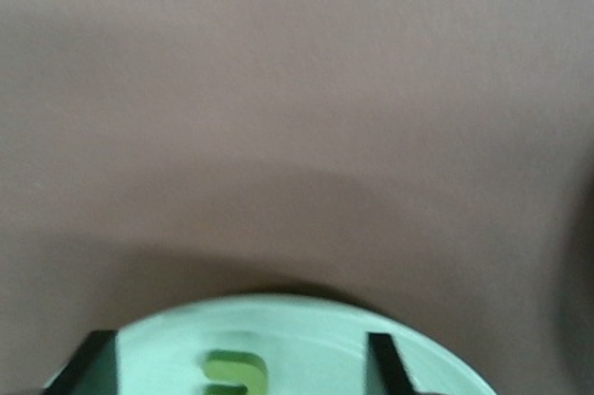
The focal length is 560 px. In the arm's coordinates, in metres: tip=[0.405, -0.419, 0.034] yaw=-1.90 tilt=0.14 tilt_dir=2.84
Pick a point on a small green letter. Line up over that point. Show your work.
Small green letter: at (236, 381)
Spot straight below the gripper: (245, 321)
Gap right in the picture ≈ -0.004 m
Gap up in the picture ≈ -0.027 m
Picture right, in the arm's axes = (cos(yaw), sin(yaw)) = (cos(-1.90), sin(-1.90)) = (-0.323, -0.946)
Picture up, in the arm's axes = (-sin(yaw), cos(yaw)) = (0.946, -0.323)
Move = gap right · picture right + gap up · picture up = -0.004 · (-0.323, -0.946) + (-0.027) · (0.946, -0.323) = (-0.024, 0.013) m
Target = tip + move = (0.405, -0.419) + (-0.024, 0.013) = (0.381, -0.406) m
Distance to move = √((-0.024)² + 0.013²) = 0.027 m
Lined up already (within 0.02 m)? 0.027 ≥ 0.02, so no
